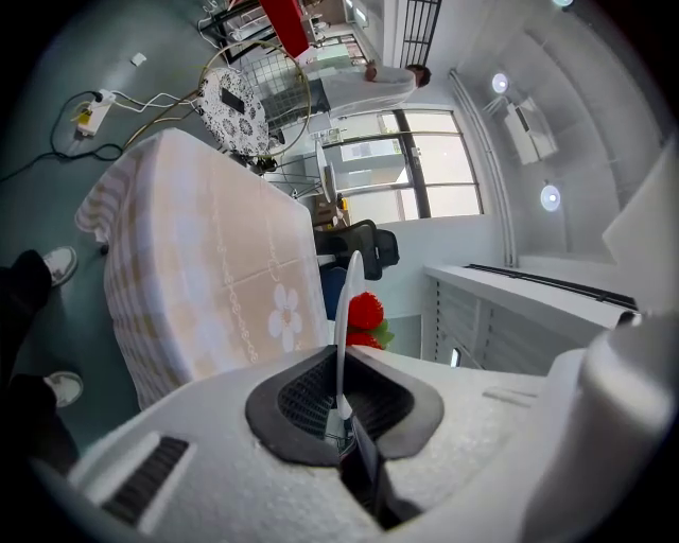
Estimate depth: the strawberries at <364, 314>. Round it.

From where the picture was taken, the strawberries at <364, 314> is about 12 centimeters away.

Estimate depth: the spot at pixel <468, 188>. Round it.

From where the picture was taken, the spot at pixel <468, 188> is about 358 centimeters away.

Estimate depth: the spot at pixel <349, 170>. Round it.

From where the picture was taken, the spot at pixel <349, 170> is about 273 centimeters away.

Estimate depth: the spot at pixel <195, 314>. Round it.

From where the picture was taken, the spot at pixel <195, 314> is about 16 centimeters away.

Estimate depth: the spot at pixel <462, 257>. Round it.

From where the picture was taken, the spot at pixel <462, 257> is about 345 centimeters away.

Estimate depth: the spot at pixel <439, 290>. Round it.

From where the picture was taken, the spot at pixel <439, 290> is about 346 centimeters away.

